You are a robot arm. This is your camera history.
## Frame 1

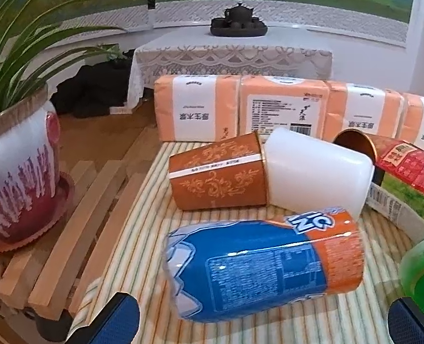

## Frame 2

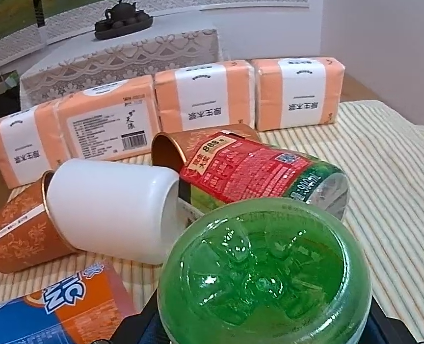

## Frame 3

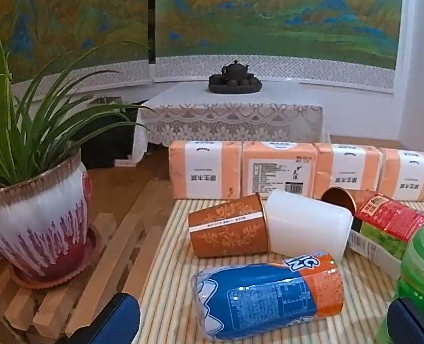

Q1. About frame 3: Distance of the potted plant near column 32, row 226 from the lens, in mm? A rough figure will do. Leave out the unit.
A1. 287

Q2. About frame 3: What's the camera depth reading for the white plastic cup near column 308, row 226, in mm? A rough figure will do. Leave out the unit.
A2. 307

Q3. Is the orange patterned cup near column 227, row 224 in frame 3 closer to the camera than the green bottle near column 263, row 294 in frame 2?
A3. No.

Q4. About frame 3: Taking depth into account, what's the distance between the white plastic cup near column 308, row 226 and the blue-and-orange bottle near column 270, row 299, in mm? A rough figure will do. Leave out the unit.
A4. 111

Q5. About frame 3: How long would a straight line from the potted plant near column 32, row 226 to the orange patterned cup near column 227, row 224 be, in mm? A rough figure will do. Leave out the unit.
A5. 221

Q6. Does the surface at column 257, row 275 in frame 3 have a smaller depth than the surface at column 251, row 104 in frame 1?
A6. Yes.

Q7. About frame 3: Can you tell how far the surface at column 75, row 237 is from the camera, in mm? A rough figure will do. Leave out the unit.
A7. 345

